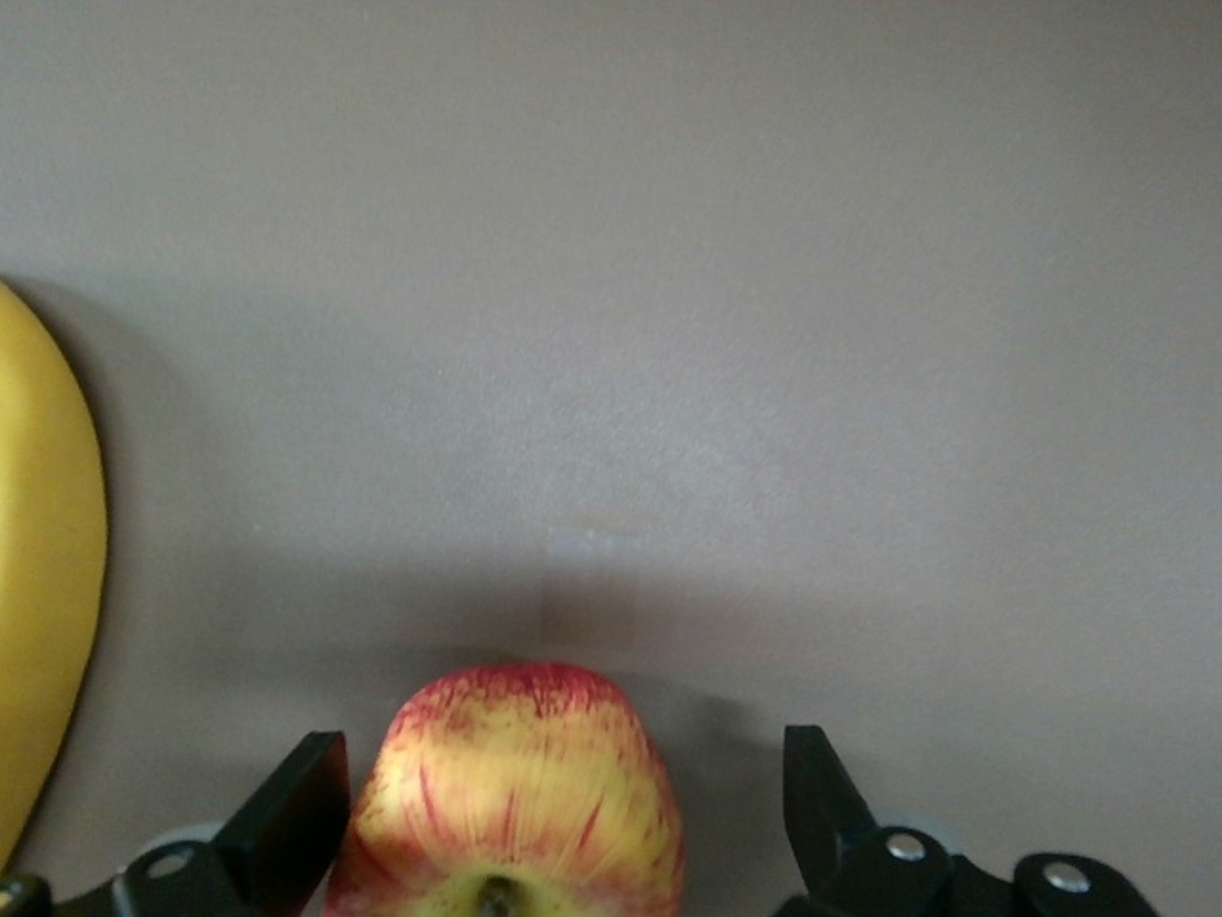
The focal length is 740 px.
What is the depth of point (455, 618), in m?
0.19
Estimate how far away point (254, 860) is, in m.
0.11
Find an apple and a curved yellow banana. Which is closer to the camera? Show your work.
Apple: pixel (516, 797), depth ≈ 13.0 cm
Curved yellow banana: pixel (52, 495), depth ≈ 16.7 cm
Depths: 13.0 < 16.7
Answer: apple
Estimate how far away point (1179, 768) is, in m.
0.19
